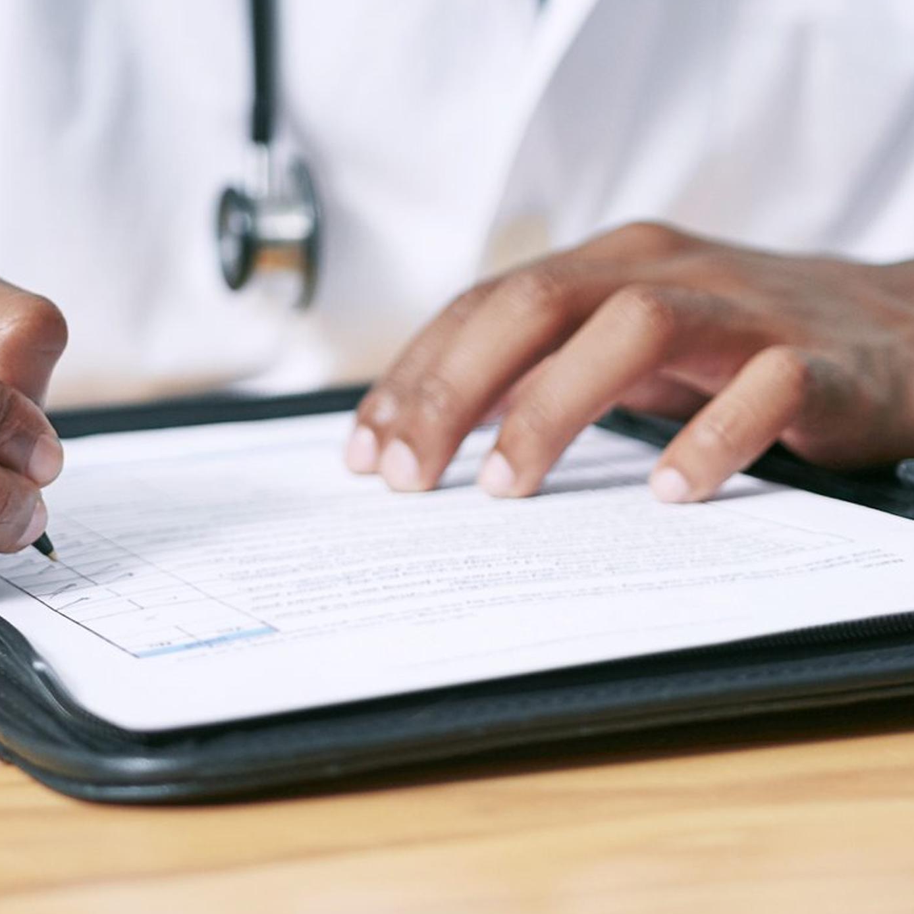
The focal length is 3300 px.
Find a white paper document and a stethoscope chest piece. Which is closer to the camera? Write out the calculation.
White paper document: pixel (434, 575), depth ~ 73.9 cm
Stethoscope chest piece: pixel (272, 234), depth ~ 111.6 cm
Depths: 73.9 < 111.6
Answer: white paper document
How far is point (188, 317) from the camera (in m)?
1.15
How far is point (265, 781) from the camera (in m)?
0.65
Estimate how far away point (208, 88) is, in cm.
113.5
